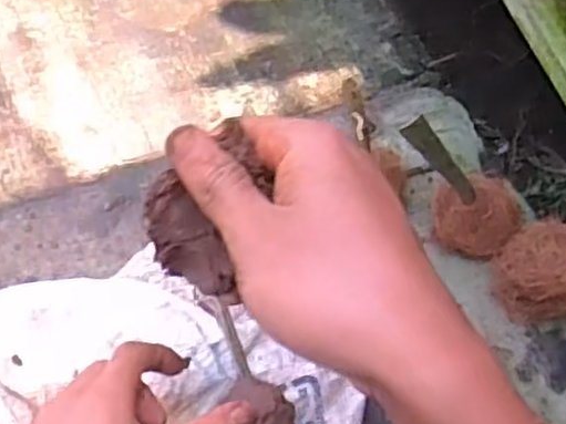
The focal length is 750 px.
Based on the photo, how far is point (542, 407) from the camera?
763mm

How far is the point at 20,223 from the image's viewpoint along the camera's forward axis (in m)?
0.84

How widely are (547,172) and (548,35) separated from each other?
26.0 centimetres

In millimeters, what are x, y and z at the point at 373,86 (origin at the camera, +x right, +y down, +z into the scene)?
(112, -154, 916)

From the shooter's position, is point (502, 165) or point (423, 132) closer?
point (423, 132)

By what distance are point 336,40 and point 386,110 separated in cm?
11.1

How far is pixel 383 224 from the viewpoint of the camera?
0.26 meters

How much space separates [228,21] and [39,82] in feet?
0.80

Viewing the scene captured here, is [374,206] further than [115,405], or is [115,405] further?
[115,405]

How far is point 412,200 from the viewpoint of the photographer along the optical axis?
856 millimetres

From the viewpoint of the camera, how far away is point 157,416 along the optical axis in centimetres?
43.3

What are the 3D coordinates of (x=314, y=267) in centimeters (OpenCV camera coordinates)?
(1.1, 1.9, 26.0)

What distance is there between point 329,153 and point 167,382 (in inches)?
15.49

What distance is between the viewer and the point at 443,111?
0.91 metres

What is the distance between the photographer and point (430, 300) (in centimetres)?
25.3

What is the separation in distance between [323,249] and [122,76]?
715mm

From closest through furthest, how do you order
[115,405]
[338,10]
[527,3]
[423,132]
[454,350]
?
1. [454,350]
2. [115,405]
3. [423,132]
4. [527,3]
5. [338,10]

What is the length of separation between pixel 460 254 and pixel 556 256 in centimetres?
11.3

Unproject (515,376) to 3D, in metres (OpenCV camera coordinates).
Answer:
(0.241, 0.170, 0.773)

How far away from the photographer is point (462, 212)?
768 mm

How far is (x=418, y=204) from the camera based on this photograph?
0.85 metres

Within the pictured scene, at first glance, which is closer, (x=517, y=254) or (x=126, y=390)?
(x=126, y=390)

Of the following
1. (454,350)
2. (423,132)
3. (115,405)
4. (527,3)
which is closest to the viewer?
(454,350)
